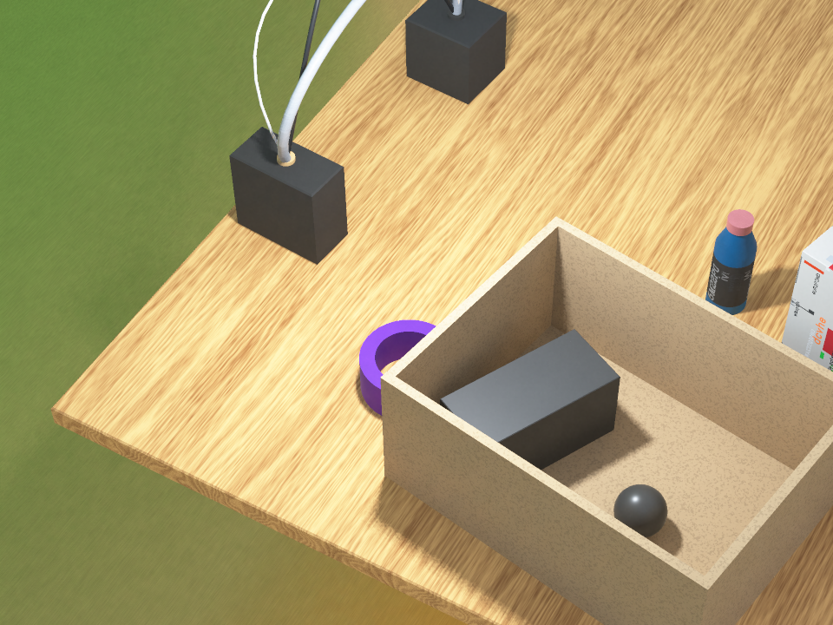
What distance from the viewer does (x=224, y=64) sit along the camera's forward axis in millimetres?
3321

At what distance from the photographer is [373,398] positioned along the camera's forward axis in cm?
193.5

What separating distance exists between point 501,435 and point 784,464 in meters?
0.330

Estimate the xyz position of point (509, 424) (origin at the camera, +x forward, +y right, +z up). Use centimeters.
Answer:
(181.4, 9.8, -11.8)

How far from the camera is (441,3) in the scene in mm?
2278

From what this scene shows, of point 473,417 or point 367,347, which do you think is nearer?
point 473,417

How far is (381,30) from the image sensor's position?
3383 mm

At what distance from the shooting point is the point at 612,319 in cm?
194.3

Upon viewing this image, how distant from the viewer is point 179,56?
10.951 ft

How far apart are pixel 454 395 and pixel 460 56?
1.906 feet

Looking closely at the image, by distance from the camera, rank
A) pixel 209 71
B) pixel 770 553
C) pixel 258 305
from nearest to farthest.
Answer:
pixel 770 553 < pixel 258 305 < pixel 209 71

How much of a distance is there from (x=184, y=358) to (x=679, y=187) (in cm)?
66.6

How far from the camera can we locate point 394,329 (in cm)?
196.9

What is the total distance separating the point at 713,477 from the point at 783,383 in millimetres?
143

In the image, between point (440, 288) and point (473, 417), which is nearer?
point (473, 417)

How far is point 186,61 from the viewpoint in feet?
10.922

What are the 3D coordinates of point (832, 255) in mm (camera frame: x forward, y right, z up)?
(1731, 419, 57)

